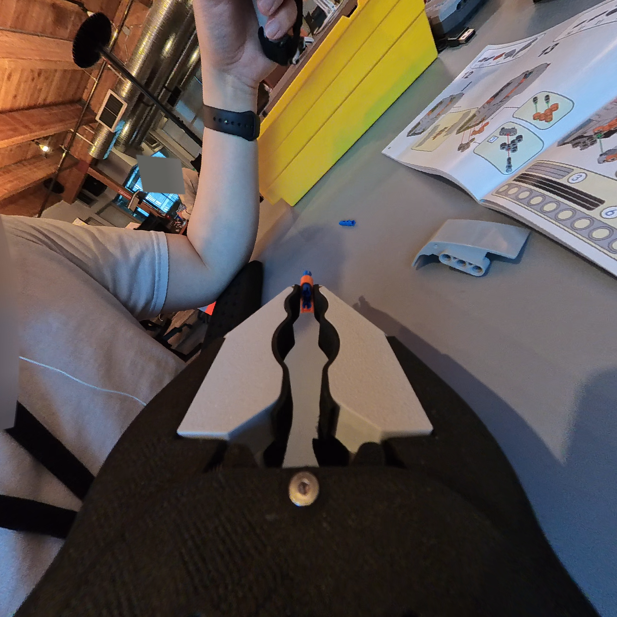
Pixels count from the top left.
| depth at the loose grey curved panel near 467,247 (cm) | 13.5 |
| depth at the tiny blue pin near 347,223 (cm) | 26.3 |
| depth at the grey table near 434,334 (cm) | 14.0 |
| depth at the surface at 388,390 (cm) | 7.5 |
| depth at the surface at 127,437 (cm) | 6.3 |
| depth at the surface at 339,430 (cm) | 7.2 |
